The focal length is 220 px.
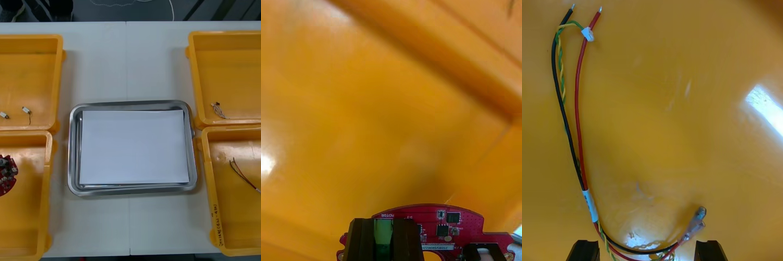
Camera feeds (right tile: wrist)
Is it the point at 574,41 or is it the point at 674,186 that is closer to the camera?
the point at 574,41

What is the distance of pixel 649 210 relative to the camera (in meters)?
0.137

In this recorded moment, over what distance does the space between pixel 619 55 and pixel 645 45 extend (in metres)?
0.015

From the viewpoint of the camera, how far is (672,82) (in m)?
0.117

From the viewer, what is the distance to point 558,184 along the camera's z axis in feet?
0.435

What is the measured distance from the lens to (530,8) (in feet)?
0.354

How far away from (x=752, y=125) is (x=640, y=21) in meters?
0.082

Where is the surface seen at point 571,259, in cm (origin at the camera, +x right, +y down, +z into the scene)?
(-3.3, 5.3, 8.4)

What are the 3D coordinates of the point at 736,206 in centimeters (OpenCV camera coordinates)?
(5.4, 4.9, 13.6)

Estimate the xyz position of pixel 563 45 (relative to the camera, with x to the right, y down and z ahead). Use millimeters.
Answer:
(-46, -44, 112)

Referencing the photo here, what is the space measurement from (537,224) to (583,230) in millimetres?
32

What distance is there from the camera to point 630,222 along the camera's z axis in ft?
0.458

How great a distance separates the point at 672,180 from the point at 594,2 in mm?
105

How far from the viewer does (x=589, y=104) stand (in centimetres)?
12.0

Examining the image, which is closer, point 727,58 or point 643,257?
point 727,58

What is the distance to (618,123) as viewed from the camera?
12.3cm

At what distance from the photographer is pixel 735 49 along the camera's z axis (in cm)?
11.3

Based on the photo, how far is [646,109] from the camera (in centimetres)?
12.1

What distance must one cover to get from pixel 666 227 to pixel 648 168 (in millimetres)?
45

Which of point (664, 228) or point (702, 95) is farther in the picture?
point (664, 228)

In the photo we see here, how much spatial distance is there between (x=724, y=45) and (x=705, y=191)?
85 millimetres
